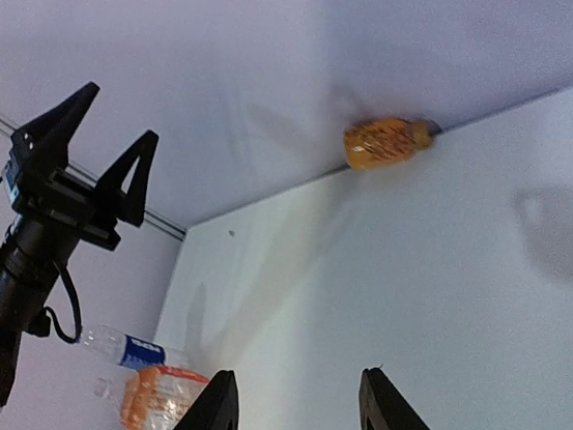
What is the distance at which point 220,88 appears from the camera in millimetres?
482

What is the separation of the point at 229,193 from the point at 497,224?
1.724 ft

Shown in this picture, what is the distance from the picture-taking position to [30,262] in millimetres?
218

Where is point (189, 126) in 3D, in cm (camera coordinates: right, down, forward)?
(-16.4, -14.7, 56.6)

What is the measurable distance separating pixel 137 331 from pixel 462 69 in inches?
33.85

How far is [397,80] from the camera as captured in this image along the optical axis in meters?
0.414

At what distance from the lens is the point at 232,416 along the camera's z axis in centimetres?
8.8

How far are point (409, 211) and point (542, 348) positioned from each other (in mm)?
240

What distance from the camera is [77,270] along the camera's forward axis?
2.363ft

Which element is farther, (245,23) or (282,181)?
(282,181)

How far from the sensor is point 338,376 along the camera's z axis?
39.1 centimetres

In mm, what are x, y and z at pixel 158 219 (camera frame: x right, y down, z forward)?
(-338, 12, 891)

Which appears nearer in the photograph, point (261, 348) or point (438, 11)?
point (438, 11)

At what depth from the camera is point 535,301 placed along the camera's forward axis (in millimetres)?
272

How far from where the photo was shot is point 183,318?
703mm

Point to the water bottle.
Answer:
(126, 349)

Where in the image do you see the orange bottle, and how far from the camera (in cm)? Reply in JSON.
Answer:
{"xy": [163, 398], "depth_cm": 44.2}

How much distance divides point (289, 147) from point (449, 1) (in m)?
0.336

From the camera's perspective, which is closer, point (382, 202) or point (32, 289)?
point (32, 289)
